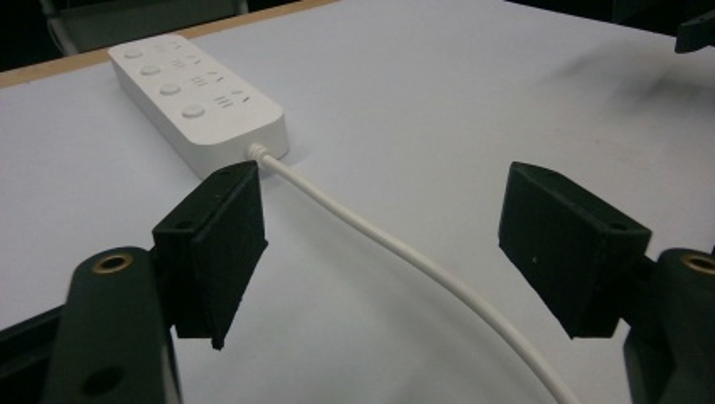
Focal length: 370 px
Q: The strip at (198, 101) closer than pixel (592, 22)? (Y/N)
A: Y
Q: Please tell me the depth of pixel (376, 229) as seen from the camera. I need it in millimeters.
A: 181 mm from the camera.
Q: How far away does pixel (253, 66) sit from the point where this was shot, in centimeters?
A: It's roughly 38.4 cm from the lens.
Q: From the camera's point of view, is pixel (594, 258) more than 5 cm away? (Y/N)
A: Y
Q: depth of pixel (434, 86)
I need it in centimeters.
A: About 35.8 cm.
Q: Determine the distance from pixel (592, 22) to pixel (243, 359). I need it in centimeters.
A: They're about 59.3 cm apart.
